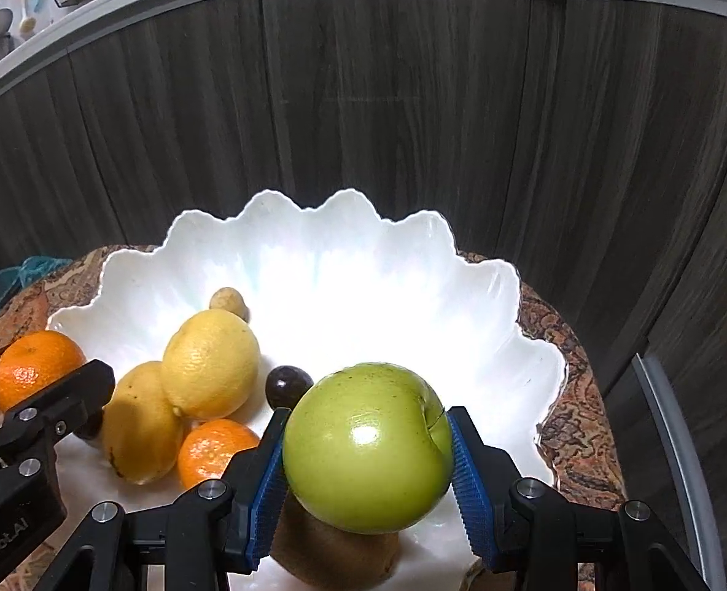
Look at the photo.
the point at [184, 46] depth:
47 cm
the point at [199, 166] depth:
62 cm
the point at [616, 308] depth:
35 cm
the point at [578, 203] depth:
43 cm
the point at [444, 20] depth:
44 cm
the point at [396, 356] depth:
23 cm
